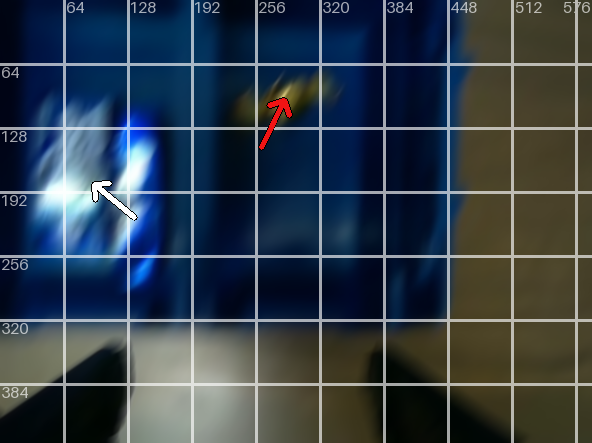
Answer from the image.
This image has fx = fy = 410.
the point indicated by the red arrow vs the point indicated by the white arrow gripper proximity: point indicated by the white arrow
